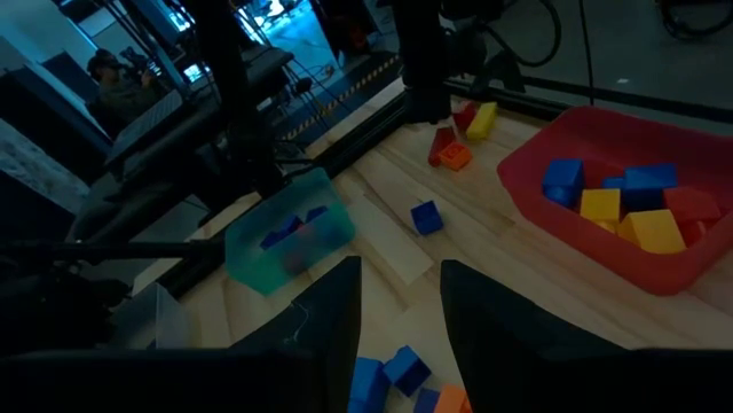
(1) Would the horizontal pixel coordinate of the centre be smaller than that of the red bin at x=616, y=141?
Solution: yes
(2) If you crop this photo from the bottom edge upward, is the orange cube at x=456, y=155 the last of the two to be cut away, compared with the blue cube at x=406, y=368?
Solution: yes
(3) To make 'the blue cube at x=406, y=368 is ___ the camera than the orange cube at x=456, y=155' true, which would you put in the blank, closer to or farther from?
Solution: closer to
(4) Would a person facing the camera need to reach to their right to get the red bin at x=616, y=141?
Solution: no
